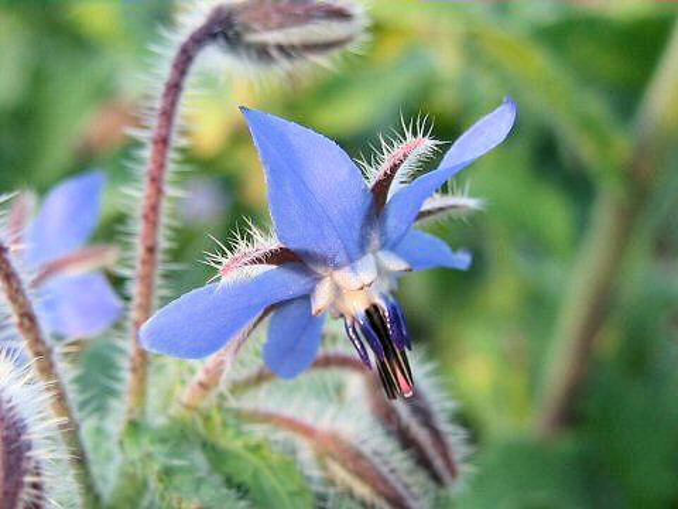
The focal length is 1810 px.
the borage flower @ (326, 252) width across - 2.5 centimetres
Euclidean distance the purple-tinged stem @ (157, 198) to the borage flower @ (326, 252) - 1.6 centimetres
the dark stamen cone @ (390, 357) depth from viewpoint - 11.3 centimetres
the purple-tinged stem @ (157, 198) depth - 12.3 centimetres
